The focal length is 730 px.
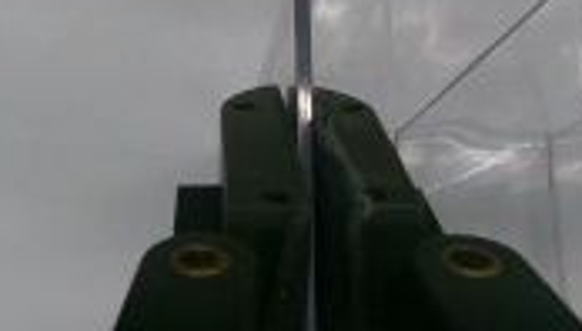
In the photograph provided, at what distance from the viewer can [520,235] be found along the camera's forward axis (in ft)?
0.671

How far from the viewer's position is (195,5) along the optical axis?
20.0cm

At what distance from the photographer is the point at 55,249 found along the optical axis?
18.0cm

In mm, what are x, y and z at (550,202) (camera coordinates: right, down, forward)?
(71, 10, 205)

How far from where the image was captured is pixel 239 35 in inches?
7.88

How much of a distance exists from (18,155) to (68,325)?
0.045 meters

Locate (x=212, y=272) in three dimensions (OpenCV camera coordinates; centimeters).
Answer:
(-0.8, 1.1, 7.3)

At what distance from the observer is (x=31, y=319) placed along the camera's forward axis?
0.176 metres

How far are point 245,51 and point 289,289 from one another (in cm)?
12.5

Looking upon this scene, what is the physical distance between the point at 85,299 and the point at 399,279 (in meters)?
0.119

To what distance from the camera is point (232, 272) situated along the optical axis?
7.3 cm

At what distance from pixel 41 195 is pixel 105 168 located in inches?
0.69

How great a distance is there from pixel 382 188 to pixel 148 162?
11.2 centimetres

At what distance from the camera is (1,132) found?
0.183m

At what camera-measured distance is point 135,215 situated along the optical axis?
0.186m

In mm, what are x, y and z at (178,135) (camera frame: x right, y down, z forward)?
(-30, -8, 192)

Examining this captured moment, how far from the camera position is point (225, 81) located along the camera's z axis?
0.647 feet
